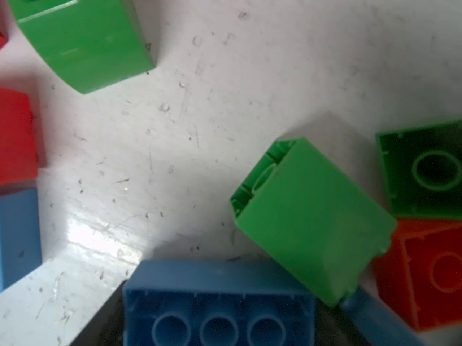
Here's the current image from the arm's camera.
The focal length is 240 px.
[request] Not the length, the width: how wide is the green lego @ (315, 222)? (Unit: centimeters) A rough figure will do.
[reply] roughly 3 cm
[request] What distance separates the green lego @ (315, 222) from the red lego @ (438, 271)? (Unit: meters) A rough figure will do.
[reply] Estimated: 0.05 m.
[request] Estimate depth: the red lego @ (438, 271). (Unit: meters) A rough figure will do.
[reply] Its depth is about 0.08 m.
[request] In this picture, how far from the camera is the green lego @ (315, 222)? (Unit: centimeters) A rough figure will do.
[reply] 7 cm from the camera.
